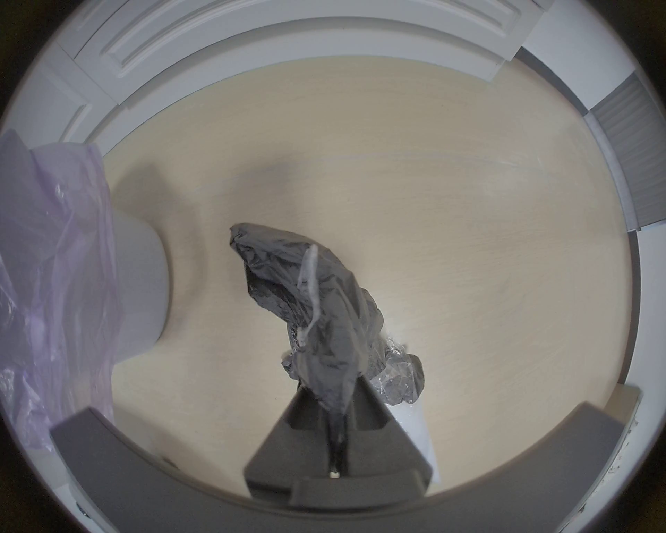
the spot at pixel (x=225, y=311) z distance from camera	169mm.
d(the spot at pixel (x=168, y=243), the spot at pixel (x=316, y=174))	205mm.
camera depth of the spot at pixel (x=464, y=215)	175mm.
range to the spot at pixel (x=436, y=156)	182mm.
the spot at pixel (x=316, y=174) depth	181mm.
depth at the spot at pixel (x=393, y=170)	180mm.
